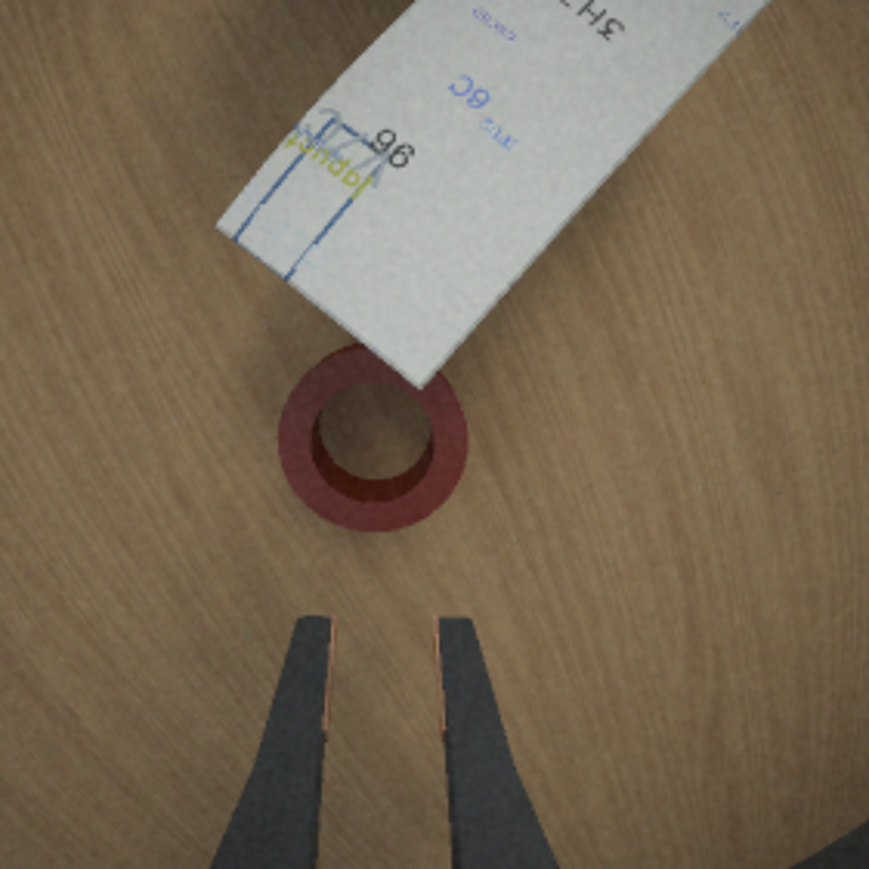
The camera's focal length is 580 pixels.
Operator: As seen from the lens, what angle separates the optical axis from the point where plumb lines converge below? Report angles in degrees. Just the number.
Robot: 15
